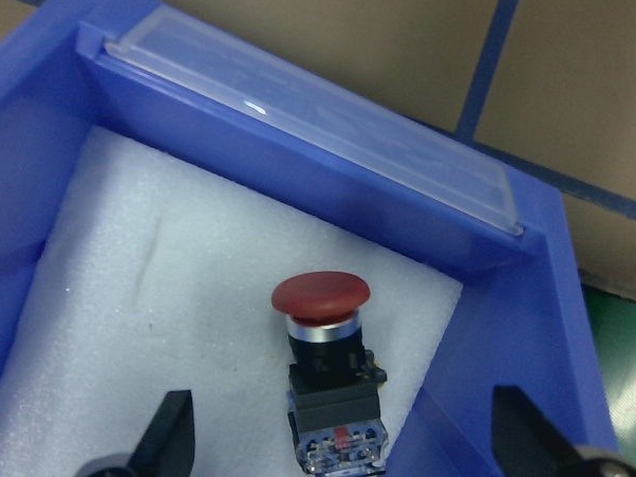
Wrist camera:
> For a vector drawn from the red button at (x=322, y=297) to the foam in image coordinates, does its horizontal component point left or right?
left
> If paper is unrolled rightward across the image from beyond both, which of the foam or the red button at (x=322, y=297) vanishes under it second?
the red button
